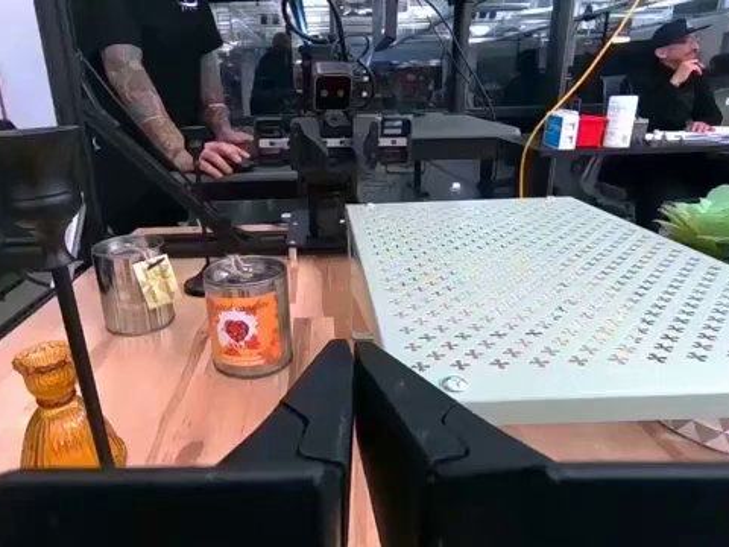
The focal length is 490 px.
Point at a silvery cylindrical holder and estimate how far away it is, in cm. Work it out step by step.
Location: (131, 319)
Edges: (125, 235), (141, 333)
Size in pixels = √((141 − 125)² + (333 − 235)²) = 99 px
Physical size ≈ 10.9 cm
Depth = focal length × physical size ÷ size in pixels = 490 × 10.9 ÷ 99 = 53.9 cm
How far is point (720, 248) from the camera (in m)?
0.320
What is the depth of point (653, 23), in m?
2.718
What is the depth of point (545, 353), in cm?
20.5
